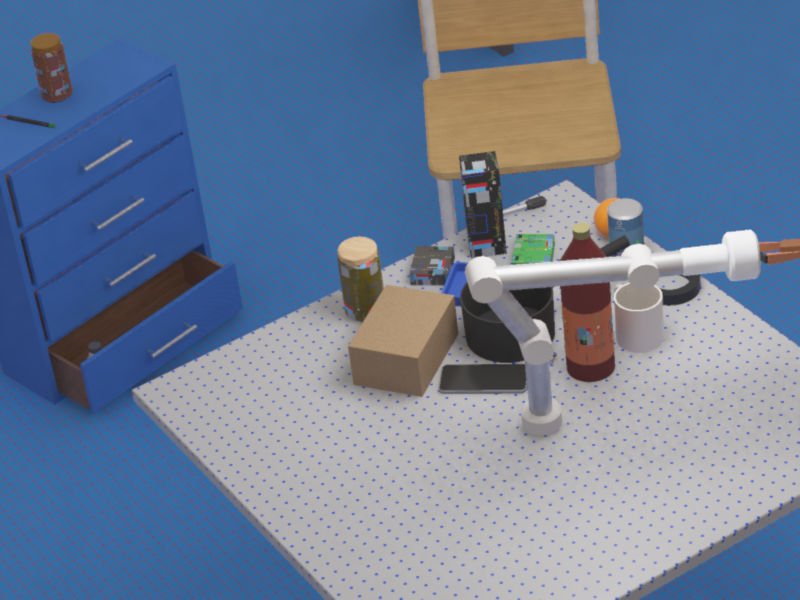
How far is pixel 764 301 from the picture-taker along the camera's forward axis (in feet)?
18.827

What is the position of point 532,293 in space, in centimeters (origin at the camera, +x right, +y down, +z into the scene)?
(24.5, -1.2, 447.7)

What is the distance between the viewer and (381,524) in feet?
13.401

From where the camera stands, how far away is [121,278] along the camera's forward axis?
5644mm

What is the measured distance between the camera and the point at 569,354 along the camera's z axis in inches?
169.60

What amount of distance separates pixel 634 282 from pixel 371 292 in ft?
2.015

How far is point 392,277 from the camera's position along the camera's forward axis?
462.7 cm

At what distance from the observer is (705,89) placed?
6.479 meters

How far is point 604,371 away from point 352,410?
455mm

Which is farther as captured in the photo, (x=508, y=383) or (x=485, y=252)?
(x=485, y=252)

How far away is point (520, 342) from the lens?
411.7 centimetres

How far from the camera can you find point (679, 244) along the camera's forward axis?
19.518 ft

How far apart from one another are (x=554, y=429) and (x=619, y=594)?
16.28 inches

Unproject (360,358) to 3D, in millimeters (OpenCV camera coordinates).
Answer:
(-71, 105, 4335)

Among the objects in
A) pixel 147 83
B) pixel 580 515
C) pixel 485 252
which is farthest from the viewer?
pixel 147 83

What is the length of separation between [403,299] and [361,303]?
0.109 m

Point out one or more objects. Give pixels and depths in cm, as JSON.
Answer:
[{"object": "jar", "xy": [359, 276], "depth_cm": 445.6}]

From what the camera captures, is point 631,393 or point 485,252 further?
point 485,252
